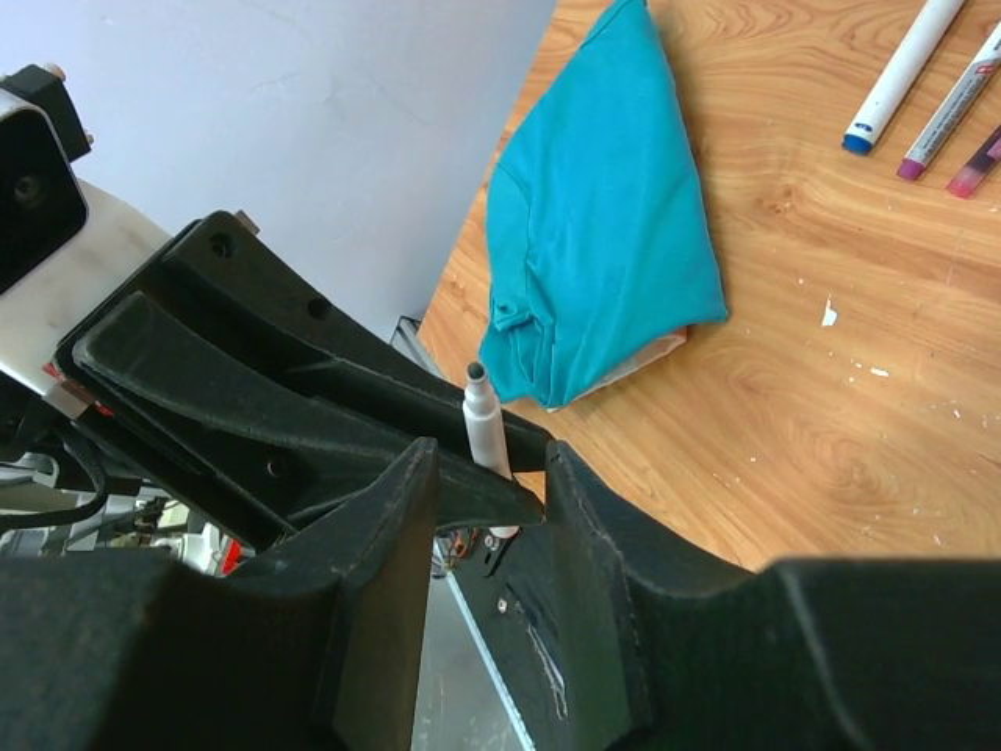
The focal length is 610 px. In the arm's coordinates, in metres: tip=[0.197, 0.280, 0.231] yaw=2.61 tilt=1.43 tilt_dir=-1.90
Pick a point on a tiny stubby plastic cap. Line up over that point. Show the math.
Tiny stubby plastic cap: pixel (856, 144)
Where the gripper would land: (484, 455)
Error right in the image ≈ 0.043 m
Error up in the image ≈ 0.198 m
Image right, in the arm's axes = (cos(yaw), sin(yaw)) = (cos(2.61), sin(2.61)) = (-0.862, 0.507)
Image up, in the arm's axes = (-sin(yaw), cos(yaw)) = (-0.507, -0.862)
Move = error right × image right + error up × image up = 0.043 × (-0.862, 0.507) + 0.198 × (-0.507, -0.862) = (-0.137, -0.149) m
New position = tip + move = (0.197, 0.280) + (-0.137, -0.149) = (0.060, 0.131) m
Length of the move = √((-0.137)² + (-0.149)²) = 0.202 m
Lined up before the move (within 0.02 m)? 0.202 ≥ 0.02, so no
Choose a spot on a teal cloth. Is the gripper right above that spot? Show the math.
Teal cloth: pixel (602, 262)
Where the gripper would land: (484, 455)
Error right in the image ≈ -0.132 m, ignoring height (the point only appears right of the landing spot because of the viewpoint)
Error up in the image ≈ 0.224 m
Image right, in the arm's axes = (cos(yaw), sin(yaw)) = (cos(2.61), sin(2.61)) = (-0.862, 0.507)
Image up, in the arm's axes = (-sin(yaw), cos(yaw)) = (-0.507, -0.862)
Move = error right × image right + error up × image up = -0.132 × (-0.862, 0.507) + 0.224 × (-0.507, -0.862) = (0.000, -0.260) m
New position = tip + move = (0.197, 0.280) + (0.000, -0.260) = (0.197, 0.020) m
Length of the move = √(0.000² + (-0.260)²) = 0.260 m
Lined up (within 0.02 m)? 0.260 ≥ 0.02, so no
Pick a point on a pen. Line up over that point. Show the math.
Pen: pixel (957, 102)
Where the gripper would land: (484, 455)
Error right in the image ≈ 0.086 m
Error up in the image ≈ 0.187 m
Image right, in the arm's axes = (cos(yaw), sin(yaw)) = (cos(2.61), sin(2.61)) = (-0.862, 0.507)
Image up, in the arm's axes = (-sin(yaw), cos(yaw)) = (-0.507, -0.862)
Move = error right × image right + error up × image up = 0.086 × (-0.862, 0.507) + 0.187 × (-0.507, -0.862) = (-0.169, -0.118) m
New position = tip + move = (0.197, 0.280) + (-0.169, -0.118) = (0.028, 0.162) m
Length of the move = √((-0.169)² + (-0.118)²) = 0.206 m
Lined up before the move (within 0.02 m)? 0.206 ≥ 0.02, so no
